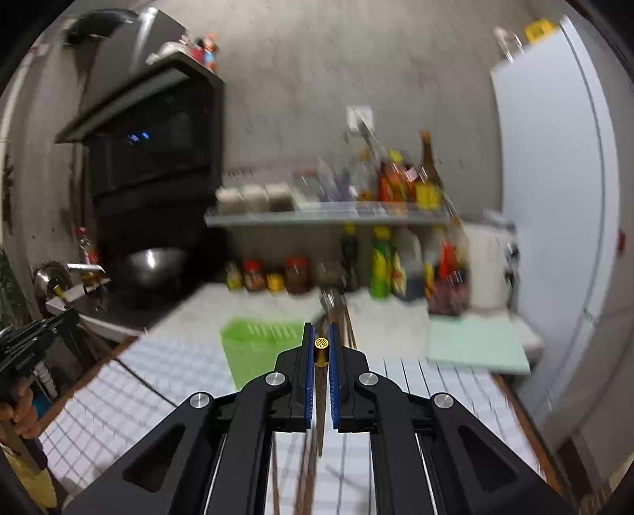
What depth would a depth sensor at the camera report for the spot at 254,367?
Estimated at 37.6 centimetres.
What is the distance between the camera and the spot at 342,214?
69.8 centimetres.
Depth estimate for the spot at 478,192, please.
It's about 73.5 centimetres away.
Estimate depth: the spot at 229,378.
The depth is 44.4 centimetres.
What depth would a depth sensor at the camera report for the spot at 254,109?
Roughly 73.4 centimetres from the viewpoint.
